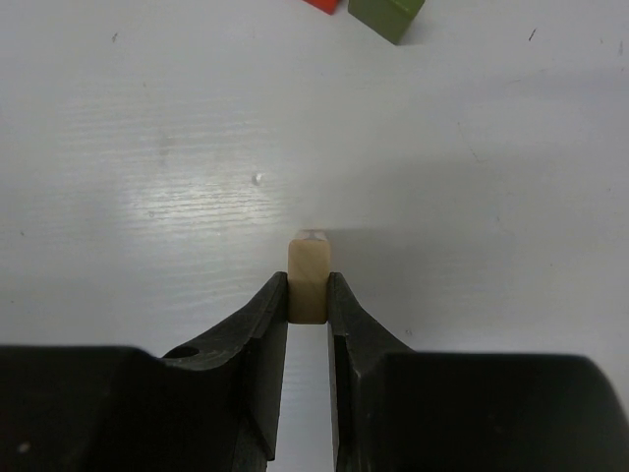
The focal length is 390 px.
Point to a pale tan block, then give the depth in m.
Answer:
(307,264), 0.134 m

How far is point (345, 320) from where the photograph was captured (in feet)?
0.315

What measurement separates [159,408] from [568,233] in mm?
219

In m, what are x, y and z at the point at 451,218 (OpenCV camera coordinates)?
(0.065, -0.007, 0.195)

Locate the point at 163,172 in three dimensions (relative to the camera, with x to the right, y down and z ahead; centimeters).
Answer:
(-7.7, -2.9, 18.6)

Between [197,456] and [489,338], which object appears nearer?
[197,456]

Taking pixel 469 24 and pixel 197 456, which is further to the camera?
pixel 469 24

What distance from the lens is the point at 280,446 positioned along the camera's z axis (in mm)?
83

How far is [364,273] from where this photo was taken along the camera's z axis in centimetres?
19.4

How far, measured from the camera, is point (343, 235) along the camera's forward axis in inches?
7.58

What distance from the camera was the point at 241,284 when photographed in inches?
7.54

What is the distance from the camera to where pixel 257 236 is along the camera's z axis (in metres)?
0.190

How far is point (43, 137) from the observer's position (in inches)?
7.16

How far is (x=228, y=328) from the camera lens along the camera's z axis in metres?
0.090

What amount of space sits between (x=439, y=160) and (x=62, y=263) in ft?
0.631

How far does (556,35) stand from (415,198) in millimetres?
108

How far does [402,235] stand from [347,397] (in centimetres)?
16.8
